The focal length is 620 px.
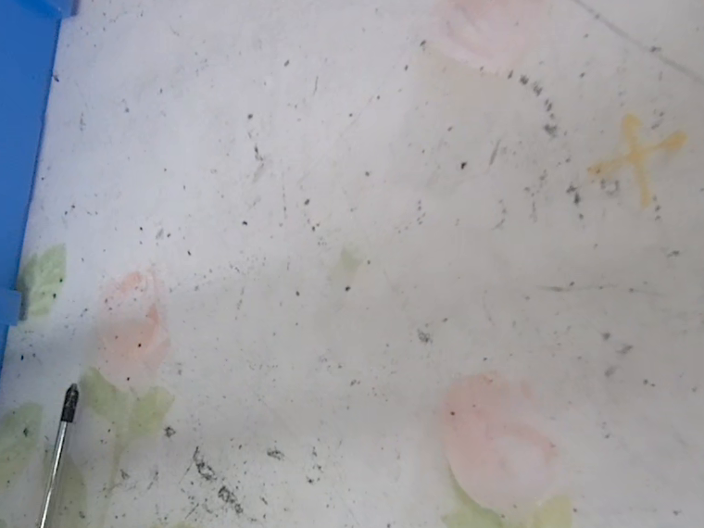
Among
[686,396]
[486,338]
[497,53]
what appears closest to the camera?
[686,396]

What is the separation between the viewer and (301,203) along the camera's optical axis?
244mm

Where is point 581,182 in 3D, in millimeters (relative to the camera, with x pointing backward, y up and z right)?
(-205, 21, 70)

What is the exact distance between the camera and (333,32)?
0.254m

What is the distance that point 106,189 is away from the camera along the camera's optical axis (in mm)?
286

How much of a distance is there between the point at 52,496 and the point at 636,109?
0.881 feet

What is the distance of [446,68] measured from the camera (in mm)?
232

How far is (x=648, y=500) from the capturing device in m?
0.176

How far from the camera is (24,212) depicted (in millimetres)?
296

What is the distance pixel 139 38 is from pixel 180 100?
3.9cm

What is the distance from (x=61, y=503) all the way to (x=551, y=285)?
22.4 cm

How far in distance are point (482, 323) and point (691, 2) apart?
0.340 feet

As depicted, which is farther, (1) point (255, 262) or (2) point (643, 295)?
(1) point (255, 262)

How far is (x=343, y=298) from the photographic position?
8.98 inches

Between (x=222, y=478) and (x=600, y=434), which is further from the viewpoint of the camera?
(x=222, y=478)

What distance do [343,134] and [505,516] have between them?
139mm

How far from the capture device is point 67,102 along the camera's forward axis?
306 millimetres

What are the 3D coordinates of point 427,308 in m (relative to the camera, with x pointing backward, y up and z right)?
(-0.215, -0.016, 0.025)

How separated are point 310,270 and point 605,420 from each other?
0.112 metres

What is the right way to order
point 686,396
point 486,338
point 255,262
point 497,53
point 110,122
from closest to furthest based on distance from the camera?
point 686,396, point 486,338, point 497,53, point 255,262, point 110,122

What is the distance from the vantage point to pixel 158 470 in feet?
0.802

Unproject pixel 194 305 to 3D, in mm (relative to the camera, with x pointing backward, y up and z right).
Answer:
(-254, -17, -65)

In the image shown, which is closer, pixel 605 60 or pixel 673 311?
pixel 673 311
